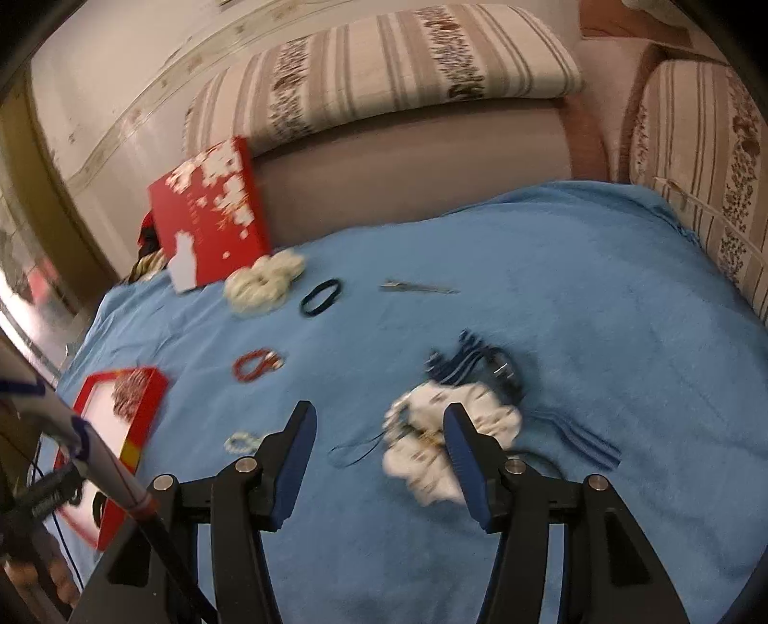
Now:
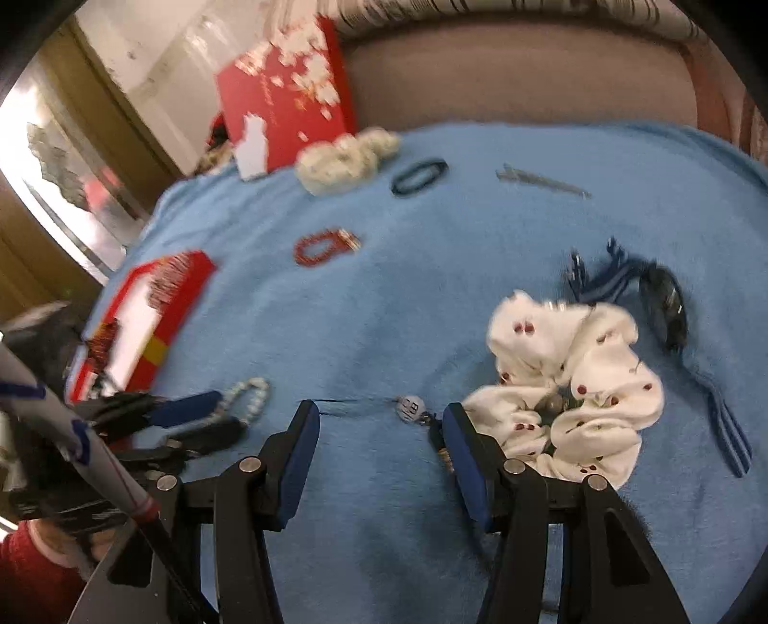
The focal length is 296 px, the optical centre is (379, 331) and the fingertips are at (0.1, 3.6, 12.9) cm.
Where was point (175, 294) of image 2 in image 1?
[139, 406]
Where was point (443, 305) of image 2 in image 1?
[346, 404]
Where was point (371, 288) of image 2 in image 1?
[295, 397]
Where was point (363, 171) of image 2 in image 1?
[276, 293]
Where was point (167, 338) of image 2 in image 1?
[139, 444]
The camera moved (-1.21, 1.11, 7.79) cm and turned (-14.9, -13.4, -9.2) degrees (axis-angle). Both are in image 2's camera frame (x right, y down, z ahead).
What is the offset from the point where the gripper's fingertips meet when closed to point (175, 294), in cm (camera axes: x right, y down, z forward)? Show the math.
In image 1: (139, 406)
Lens distortion: too large to triangulate
Depth: about 25.9 cm
Right of the camera: about -21.8 cm
Down from the camera: about -4.0 cm
Offset = (right, down, depth) - fingertips = (-21.8, -4.0, 25.9) - (0.1, 3.6, 12.9) = (-21.9, -7.6, 13.0) cm
Between the fingers? no
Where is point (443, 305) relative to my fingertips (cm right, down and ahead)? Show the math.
In image 1: (346, 404)
Lens distortion: too large to triangulate
Depth: about 16.7 cm
Right of the camera = (x - centre x) * depth / focal length = (443 - 379) * 16.7 / 296 = 3.6 cm
Down from the camera = (y - centre y) * depth / focal length = (305 - 331) * 16.7 / 296 = -1.5 cm
Offset = (right, down, depth) - fingertips = (3.6, -1.5, 16.7) - (0.1, 3.6, 12.9) = (3.5, -5.1, 3.8) cm
Between the fingers? no
